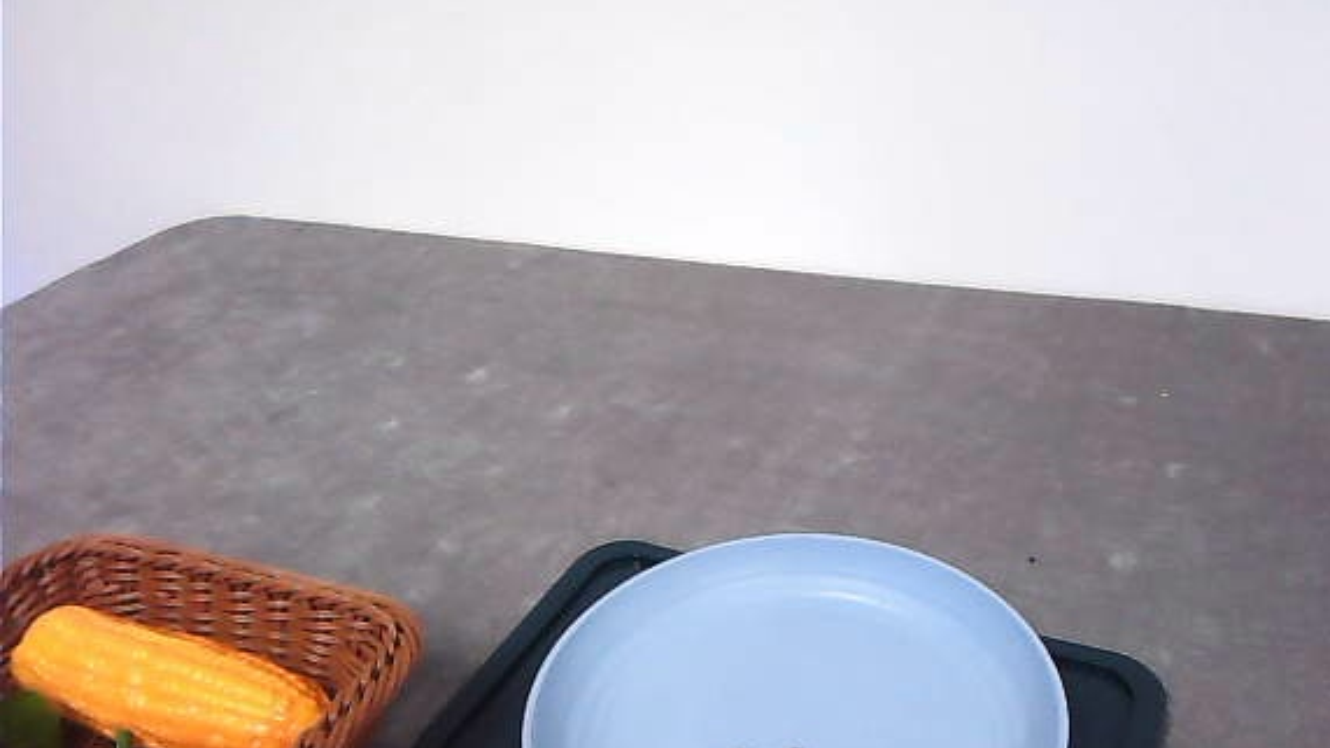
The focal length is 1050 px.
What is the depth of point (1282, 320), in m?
0.672
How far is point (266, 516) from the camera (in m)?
0.566
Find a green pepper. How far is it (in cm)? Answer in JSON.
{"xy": [29, 718], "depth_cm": 39.5}
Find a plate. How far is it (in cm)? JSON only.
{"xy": [851, 651], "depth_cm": 44.0}
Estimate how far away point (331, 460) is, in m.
0.606
